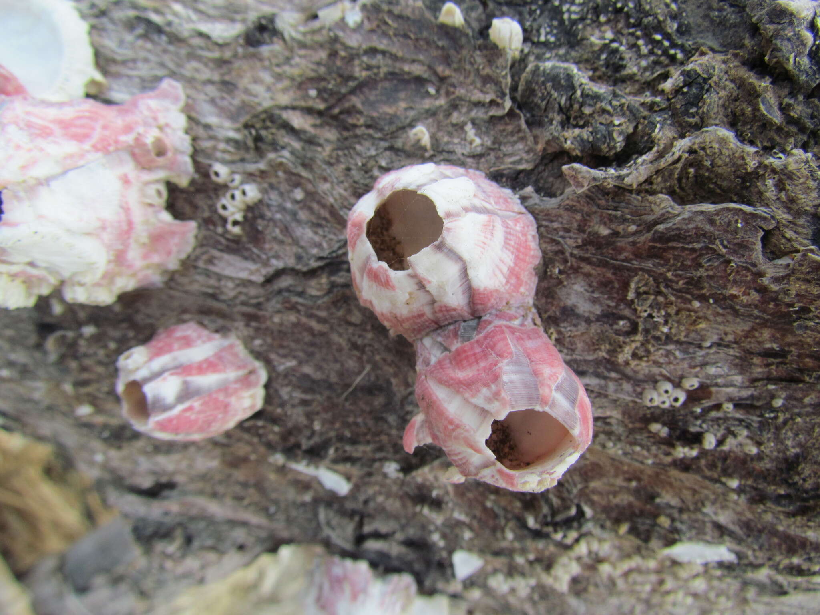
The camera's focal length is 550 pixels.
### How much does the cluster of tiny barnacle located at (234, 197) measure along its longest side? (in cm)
around 1.3 cm

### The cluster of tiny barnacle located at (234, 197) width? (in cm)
around 0.8 cm

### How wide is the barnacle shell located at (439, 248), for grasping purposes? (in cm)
around 2.6 cm

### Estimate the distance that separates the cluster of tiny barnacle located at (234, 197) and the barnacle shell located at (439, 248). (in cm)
around 4.5 cm

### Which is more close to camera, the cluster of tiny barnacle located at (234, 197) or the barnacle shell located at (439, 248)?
the barnacle shell

